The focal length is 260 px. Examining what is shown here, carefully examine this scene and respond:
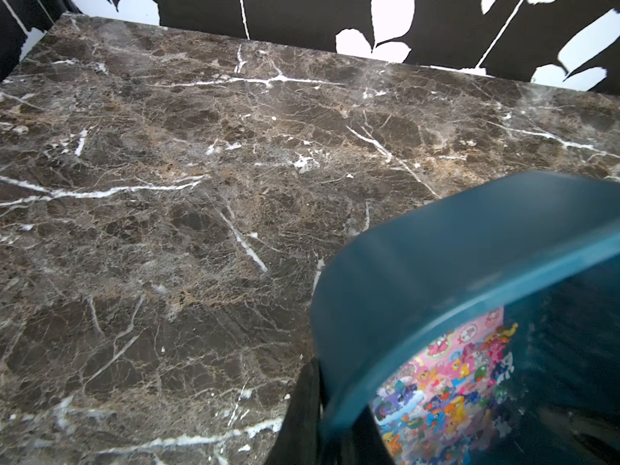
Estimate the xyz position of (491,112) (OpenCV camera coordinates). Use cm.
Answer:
(30.2, -18.7, 41.4)

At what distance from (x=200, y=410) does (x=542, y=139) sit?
0.56 m

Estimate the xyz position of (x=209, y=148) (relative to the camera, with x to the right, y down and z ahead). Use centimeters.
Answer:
(-12.5, -9.9, 33.3)

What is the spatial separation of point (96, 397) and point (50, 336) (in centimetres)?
6.6

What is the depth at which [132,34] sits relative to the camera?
16.50 inches

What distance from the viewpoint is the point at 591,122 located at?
1.399 ft

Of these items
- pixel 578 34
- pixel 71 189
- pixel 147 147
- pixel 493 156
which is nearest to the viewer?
pixel 71 189

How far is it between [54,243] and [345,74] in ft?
1.40

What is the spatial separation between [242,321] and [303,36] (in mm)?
450

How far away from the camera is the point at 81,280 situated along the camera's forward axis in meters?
0.25

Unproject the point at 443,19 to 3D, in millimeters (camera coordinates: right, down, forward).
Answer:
(221, -331, 412)

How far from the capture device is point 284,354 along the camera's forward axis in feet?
0.79

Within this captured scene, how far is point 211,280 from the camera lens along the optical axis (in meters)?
0.26

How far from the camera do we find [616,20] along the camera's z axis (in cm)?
38.9

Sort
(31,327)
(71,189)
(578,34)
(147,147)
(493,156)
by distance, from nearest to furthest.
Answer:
(31,327) → (71,189) → (147,147) → (493,156) → (578,34)

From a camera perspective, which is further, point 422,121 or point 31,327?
point 422,121

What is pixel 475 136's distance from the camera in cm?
38.6

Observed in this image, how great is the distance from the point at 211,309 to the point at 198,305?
12 mm

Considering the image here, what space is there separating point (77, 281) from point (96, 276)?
15mm

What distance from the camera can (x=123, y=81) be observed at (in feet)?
1.22

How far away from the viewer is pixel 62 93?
1.158ft

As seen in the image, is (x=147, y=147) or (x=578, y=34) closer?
(x=147, y=147)

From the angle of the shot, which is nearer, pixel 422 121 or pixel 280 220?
pixel 280 220
